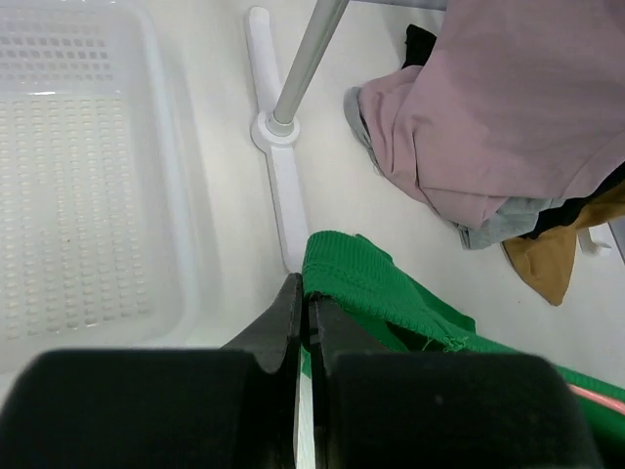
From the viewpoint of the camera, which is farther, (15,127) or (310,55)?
(15,127)

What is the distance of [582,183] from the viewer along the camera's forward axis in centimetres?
41.1

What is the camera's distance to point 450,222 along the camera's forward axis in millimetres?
535

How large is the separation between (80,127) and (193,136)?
121 mm

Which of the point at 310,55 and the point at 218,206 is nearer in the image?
the point at 310,55

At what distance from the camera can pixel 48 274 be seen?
14.43 inches

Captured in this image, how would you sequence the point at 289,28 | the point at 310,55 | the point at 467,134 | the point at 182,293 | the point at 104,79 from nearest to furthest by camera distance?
1. the point at 182,293
2. the point at 310,55
3. the point at 104,79
4. the point at 467,134
5. the point at 289,28

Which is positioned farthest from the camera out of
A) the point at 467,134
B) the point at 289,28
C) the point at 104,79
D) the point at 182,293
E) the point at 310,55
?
the point at 289,28

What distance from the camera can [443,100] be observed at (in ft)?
1.668

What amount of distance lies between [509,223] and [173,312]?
0.436 metres

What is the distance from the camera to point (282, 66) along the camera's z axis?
532 mm

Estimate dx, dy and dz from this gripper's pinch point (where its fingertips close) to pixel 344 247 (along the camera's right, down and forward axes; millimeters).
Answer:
(14, -15, 3)

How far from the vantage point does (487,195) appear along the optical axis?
1.594ft

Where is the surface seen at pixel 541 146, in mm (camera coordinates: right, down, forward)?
(264, -107, 437)

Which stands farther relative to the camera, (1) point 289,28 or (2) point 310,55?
(1) point 289,28

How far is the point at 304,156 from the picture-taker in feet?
1.633

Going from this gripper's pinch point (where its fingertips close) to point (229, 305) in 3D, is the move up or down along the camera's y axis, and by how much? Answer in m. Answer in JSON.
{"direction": "down", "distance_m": 0.054}

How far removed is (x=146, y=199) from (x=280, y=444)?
0.403m

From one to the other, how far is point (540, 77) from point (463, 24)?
12.8 centimetres

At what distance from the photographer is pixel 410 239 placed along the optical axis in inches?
19.99

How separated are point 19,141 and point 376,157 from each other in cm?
41.3

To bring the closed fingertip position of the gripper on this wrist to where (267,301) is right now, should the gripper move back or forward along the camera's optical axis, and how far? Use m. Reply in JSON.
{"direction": "forward", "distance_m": 0.278}

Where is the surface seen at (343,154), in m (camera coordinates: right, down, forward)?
(0.040, -0.113, 0.517)

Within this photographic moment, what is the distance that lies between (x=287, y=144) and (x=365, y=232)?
0.486ft

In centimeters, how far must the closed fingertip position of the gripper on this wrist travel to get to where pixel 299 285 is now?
1.5

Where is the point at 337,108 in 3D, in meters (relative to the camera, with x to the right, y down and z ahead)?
(0.033, -0.183, 0.538)

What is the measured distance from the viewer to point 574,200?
1.580ft
